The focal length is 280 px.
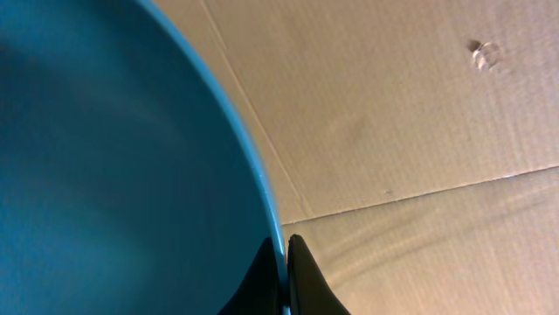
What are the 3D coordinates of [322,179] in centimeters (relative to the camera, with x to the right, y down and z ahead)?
(4.8, 2.5, 29.9)

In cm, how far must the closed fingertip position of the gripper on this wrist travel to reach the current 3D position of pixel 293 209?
23.7

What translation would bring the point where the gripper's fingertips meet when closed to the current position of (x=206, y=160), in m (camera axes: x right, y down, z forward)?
(-0.029, -0.033, 0.023)

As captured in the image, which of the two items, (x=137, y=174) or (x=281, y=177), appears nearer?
(x=137, y=174)

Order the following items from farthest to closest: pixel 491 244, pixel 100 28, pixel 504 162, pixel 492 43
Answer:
1. pixel 491 244
2. pixel 504 162
3. pixel 492 43
4. pixel 100 28

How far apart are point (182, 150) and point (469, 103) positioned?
0.736ft

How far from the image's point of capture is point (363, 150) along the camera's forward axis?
271 mm

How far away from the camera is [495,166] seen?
0.779 feet

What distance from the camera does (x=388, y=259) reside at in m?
0.314

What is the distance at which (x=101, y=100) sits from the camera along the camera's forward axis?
11.7 centimetres

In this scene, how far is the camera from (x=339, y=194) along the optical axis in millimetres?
300

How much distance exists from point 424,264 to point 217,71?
0.974 ft

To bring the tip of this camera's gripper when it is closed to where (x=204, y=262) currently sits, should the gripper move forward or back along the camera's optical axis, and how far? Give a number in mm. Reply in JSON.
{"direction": "forward", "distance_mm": 30}

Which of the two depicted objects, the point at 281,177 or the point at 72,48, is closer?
the point at 72,48

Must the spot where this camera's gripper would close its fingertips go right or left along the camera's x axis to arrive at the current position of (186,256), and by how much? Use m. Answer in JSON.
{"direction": "left", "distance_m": 0.040}

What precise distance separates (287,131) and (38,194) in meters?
0.206

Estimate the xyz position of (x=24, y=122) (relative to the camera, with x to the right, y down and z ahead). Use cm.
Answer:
(-10.9, -1.5, 12.2)

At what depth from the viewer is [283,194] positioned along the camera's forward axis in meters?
0.325

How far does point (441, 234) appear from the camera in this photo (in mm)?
280

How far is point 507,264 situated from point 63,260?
0.354m

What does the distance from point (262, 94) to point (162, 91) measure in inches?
6.83

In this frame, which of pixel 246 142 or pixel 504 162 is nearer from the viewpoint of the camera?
pixel 504 162

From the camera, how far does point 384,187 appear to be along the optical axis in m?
0.279

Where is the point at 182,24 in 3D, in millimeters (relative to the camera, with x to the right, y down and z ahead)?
(-93, -130, 280)

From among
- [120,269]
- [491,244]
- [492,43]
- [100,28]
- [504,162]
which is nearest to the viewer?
[100,28]

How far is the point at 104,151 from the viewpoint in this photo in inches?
4.78

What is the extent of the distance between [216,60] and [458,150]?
23.9 centimetres
